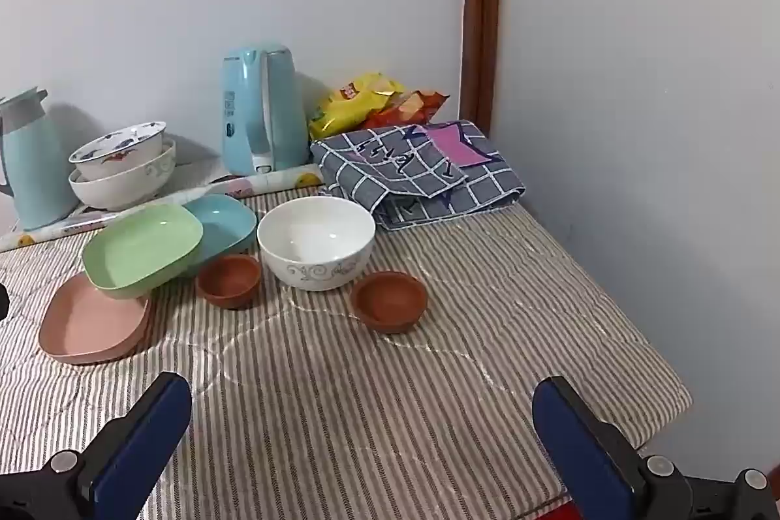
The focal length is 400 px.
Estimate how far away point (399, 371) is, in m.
0.34
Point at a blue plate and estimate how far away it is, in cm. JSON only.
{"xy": [229, 225], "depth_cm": 51.0}
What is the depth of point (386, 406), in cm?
31.4
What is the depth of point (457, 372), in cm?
33.9
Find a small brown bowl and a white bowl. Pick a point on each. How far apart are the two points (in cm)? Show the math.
Small brown bowl: at (388, 301), depth ≈ 39.7 cm
White bowl: at (316, 243), depth ≈ 45.5 cm
Gap across the image ≈ 9.9 cm
Depth gap = 45.5 - 39.7 = 5.8 cm
Straight-line distance = √(gap across the image² + depth gap²) = √(9.9² + 5.8²) = 11.5 cm
